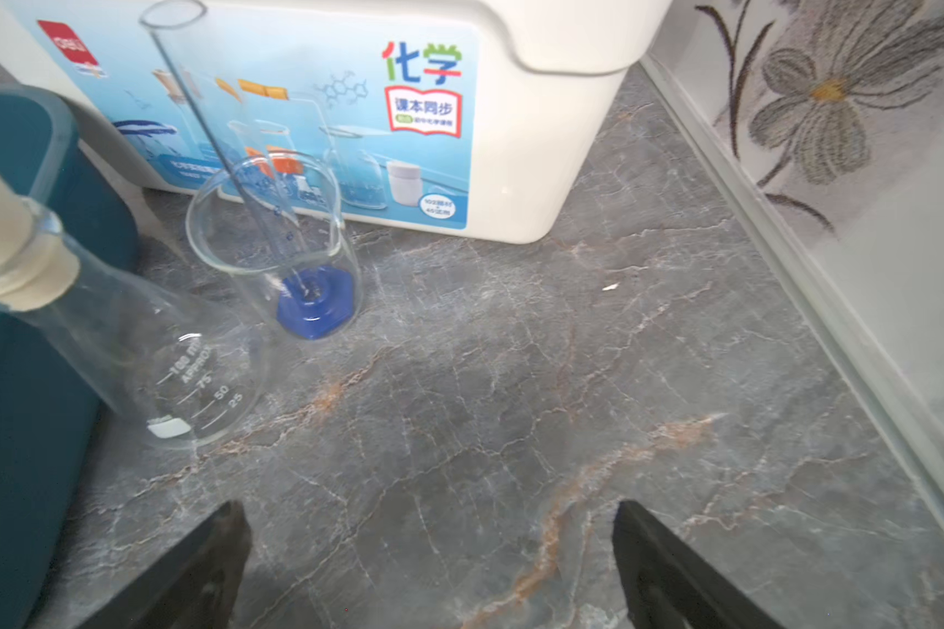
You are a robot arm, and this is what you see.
Where is the white bin located at (519,134) left-right relative to the gripper fingers, and how far, in cm? Return JSON. Count right as positive. Answer: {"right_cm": 3.6}
What's the left-right, up-down, front-back correction to get the jaws on the corked flask located at (119,344), in cm? Return JSON. Count right and down and forward as positive. Answer: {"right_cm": -10.2, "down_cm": -2.4, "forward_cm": 4.1}
From the fingertips, how far forward (along the gripper axis) is the white bin located at (519,134), in cm? Return JSON. Answer: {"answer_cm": 10.2}
Please tell me if, in the camera image, the end effector must shift up or down to be aimed at the white bin located at (519,134). Return JSON. Answer: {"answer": "up"}
